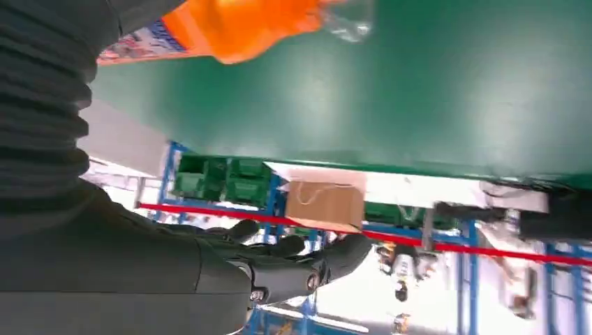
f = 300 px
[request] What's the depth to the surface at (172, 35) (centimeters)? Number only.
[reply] 17.7
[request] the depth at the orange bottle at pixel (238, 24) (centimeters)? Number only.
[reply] 16.0
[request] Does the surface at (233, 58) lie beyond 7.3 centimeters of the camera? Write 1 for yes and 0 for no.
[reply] 1
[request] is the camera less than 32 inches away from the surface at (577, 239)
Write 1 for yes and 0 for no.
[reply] 1
